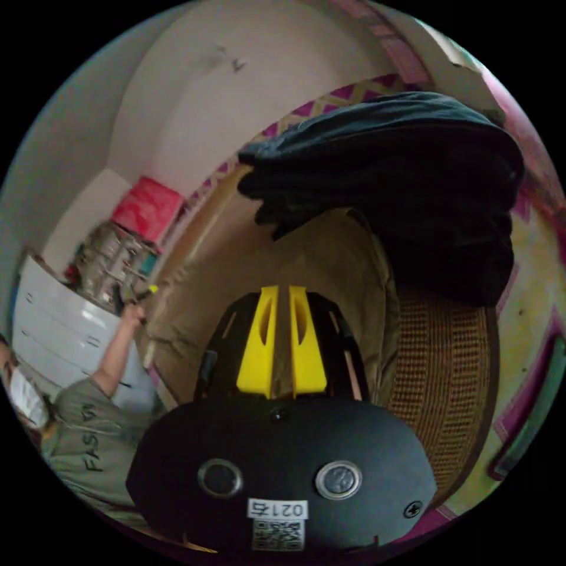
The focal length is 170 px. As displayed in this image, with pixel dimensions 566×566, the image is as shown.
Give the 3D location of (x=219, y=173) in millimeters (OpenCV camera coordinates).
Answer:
(-816, -1412, 1685)

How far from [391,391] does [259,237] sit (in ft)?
1.651

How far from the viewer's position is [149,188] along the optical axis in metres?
1.767

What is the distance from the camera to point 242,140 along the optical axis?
128.1 centimetres

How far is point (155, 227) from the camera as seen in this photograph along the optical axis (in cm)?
194.0

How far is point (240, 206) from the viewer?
2.488 feet

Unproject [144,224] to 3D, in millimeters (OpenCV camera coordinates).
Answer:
(-2080, -925, 1823)

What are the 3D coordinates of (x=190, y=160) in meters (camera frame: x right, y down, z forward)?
(-1.193, -1.596, 1.523)

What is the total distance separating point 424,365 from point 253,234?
1.830ft

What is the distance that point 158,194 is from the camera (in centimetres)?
187.9

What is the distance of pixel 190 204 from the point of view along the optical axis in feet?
7.384

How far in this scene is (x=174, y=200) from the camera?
205.6 cm

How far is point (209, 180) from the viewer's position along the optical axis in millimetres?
1792

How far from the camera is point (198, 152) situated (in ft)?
4.692
